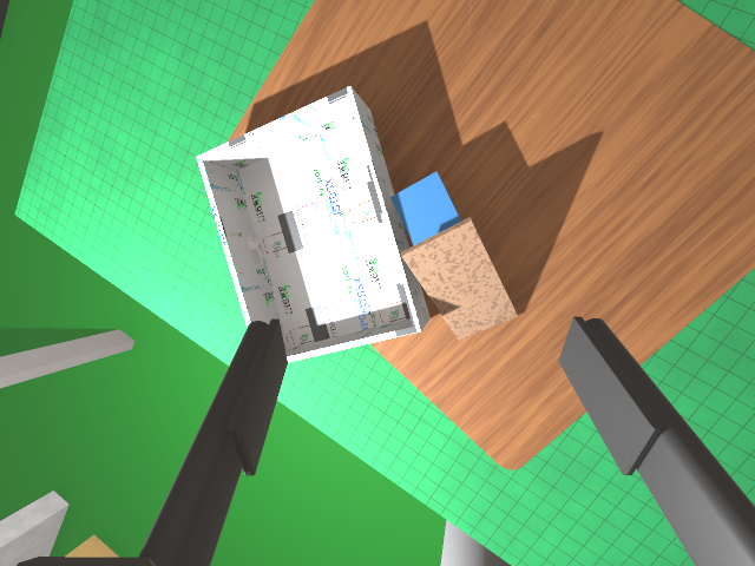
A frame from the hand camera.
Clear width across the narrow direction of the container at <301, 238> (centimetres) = 14.9 centimeters
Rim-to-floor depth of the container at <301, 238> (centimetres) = 4.9 centimeters
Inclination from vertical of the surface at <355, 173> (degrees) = 90 degrees
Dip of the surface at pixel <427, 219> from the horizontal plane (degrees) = 0 degrees
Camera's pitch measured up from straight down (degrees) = 17 degrees
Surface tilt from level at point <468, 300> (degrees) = 38 degrees
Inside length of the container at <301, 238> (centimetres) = 19.6 centimeters
